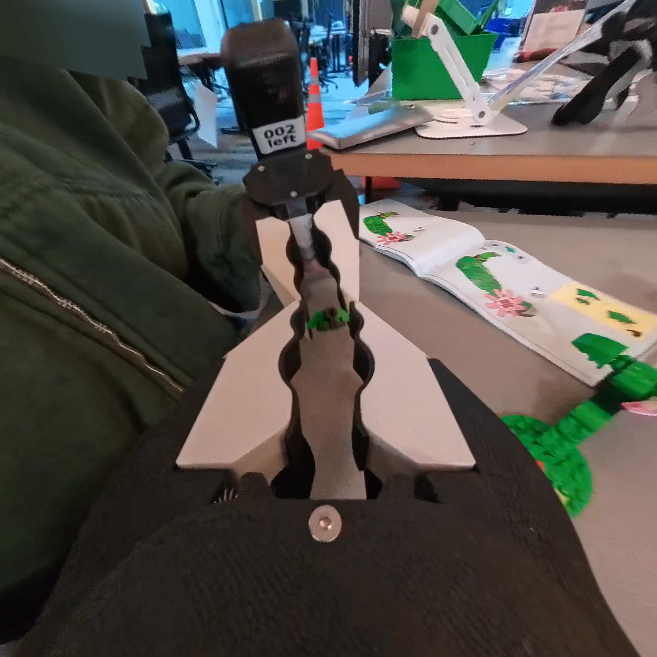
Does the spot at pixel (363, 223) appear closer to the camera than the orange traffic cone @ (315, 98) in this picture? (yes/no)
yes
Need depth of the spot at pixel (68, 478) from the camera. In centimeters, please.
14.6 centimeters
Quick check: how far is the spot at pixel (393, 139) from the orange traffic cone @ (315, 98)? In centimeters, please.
272.8 centimeters
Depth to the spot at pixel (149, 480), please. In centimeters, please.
6.1 centimeters
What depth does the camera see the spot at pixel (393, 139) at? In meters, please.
0.453 meters
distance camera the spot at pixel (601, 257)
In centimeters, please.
33.8 centimeters
